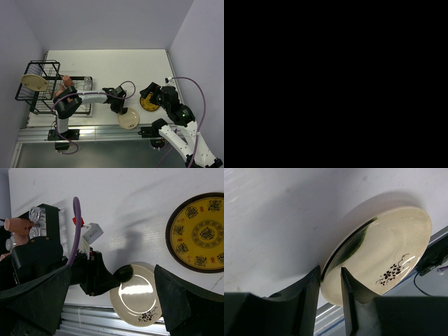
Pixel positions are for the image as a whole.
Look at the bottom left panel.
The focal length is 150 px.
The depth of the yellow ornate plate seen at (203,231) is 28 cm.
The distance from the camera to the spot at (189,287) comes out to 9 cm.
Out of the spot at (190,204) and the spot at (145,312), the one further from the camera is the spot at (145,312).
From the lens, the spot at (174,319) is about 10 cm away.
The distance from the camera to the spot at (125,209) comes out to 39 cm.
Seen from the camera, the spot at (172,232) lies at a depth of 31 cm.
